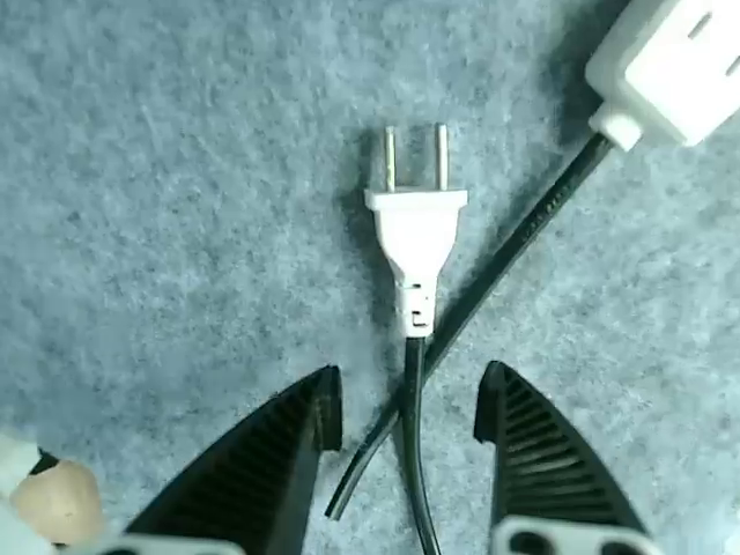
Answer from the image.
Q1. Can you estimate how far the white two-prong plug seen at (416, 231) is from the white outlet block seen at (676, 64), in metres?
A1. They're about 0.063 m apart.

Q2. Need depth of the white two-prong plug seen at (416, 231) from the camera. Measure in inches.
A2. About 4.7 in.

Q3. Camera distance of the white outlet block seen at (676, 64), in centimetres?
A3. I'd estimate 10.6 cm.

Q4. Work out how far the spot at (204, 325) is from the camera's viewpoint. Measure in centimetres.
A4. Around 13.8 cm.

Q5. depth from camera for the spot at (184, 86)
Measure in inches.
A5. 4.6 in, roughly.

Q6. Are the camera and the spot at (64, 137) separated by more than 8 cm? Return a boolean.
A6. true

